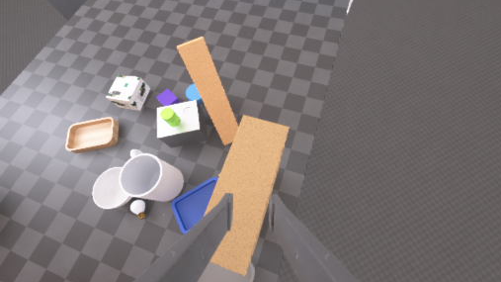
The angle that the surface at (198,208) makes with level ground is 0°.
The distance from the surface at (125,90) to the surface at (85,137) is 0.16m.
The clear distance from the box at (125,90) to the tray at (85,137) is 0.04m.
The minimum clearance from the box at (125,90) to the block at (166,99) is 0.04m.
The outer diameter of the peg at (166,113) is 0.03m.
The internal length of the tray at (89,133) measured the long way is 0.10m.
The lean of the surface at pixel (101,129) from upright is 89°.
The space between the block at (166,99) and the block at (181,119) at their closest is 0.03m.
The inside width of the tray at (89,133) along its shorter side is 0.07m.
